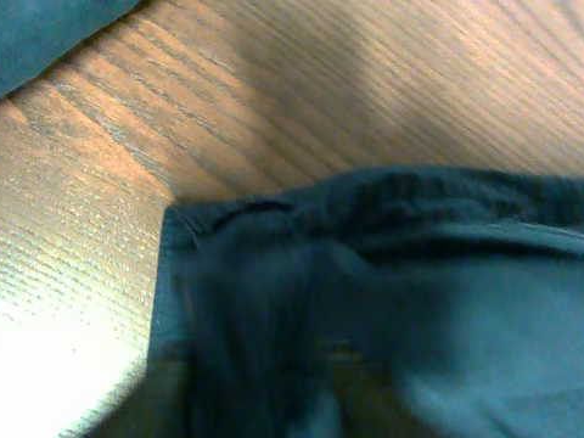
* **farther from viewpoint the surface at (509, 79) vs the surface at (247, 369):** surface at (509, 79)
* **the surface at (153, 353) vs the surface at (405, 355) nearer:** surface at (153, 353)
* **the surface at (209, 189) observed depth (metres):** 0.18
